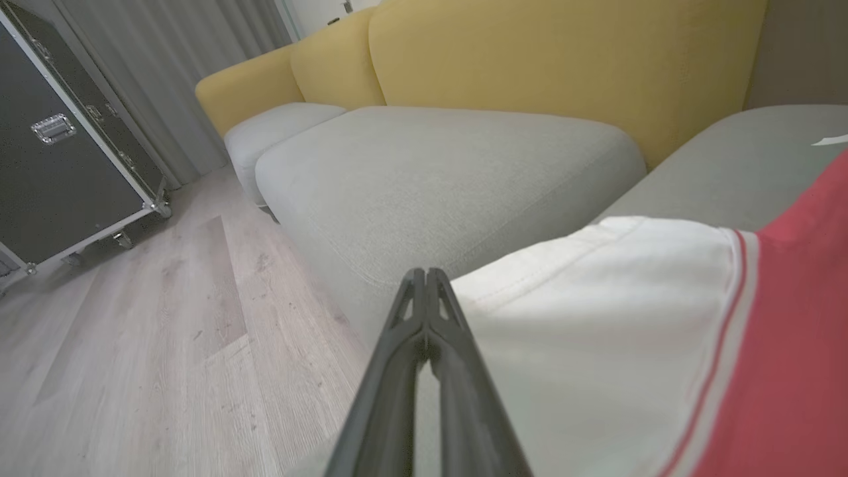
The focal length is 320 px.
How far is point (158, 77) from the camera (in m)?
2.401
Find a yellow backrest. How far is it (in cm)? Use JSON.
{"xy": [634, 65], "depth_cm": 54.2}
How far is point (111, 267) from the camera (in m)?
1.673
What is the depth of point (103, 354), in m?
1.057
